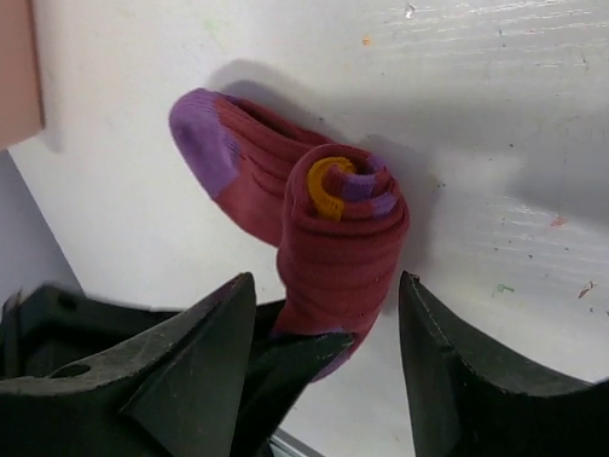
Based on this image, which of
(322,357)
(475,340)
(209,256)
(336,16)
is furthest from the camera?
(209,256)

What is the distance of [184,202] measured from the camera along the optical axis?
1.091 ft

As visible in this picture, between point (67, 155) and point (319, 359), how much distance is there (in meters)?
0.345

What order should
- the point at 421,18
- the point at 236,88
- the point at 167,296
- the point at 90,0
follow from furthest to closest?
the point at 167,296, the point at 90,0, the point at 236,88, the point at 421,18

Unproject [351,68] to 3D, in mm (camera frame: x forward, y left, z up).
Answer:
(183, -18, 62)

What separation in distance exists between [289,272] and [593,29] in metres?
0.130

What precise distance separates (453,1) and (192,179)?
0.206m

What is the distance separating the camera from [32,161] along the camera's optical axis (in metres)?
0.528

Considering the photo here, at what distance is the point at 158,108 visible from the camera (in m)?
0.295

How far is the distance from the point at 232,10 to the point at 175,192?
154mm

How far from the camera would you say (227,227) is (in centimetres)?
30.8

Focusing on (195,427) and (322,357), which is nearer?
(195,427)

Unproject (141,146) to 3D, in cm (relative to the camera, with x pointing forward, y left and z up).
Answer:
(33.6, 11.1, 5.6)

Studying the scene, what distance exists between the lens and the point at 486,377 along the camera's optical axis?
0.069 m

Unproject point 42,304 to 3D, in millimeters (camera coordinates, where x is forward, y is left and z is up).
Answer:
(168, 89, -26)

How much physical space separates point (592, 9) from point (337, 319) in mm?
139

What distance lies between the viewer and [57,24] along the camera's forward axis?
1.098ft

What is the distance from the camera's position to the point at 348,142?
0.202 m

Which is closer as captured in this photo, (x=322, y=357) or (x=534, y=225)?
(x=534, y=225)

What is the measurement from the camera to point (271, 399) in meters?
0.211

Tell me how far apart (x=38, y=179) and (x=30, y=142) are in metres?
0.063

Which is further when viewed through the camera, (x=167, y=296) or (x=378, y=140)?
(x=167, y=296)

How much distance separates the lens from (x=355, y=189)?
173mm
